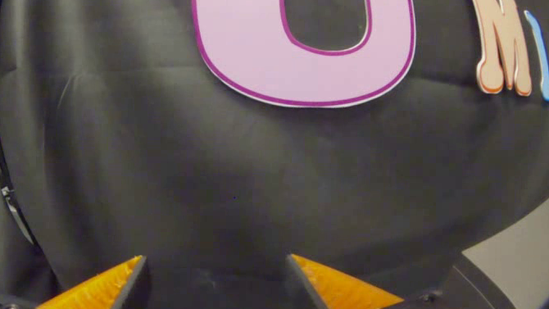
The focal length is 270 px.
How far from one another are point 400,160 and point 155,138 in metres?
0.311

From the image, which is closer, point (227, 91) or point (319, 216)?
point (227, 91)

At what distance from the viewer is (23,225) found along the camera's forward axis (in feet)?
0.737

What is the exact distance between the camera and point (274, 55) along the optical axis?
0.899ft

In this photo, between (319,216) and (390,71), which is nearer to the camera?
(390,71)

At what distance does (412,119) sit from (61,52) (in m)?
0.438

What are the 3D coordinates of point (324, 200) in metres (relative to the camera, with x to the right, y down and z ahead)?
(0.066, 0.067, 0.339)

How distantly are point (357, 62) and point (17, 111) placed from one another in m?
0.392

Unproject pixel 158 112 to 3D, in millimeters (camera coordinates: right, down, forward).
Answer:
(-129, -55, 279)

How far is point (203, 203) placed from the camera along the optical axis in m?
0.318

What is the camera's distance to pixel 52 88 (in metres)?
0.216

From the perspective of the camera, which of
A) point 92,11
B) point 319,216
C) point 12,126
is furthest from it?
point 319,216

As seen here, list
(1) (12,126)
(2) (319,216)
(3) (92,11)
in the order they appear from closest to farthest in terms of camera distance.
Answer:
(1) (12,126) < (3) (92,11) < (2) (319,216)

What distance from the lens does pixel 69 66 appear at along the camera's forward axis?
0.742 feet

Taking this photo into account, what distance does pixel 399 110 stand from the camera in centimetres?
30.9

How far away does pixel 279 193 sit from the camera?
327mm

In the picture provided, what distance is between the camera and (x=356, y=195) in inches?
13.46

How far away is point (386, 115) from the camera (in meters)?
0.310

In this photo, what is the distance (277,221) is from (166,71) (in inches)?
9.85

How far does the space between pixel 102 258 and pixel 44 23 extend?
0.372 meters

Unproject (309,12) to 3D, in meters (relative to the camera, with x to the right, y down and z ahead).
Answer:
(0.047, -0.180, 0.261)

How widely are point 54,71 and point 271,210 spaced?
330 millimetres
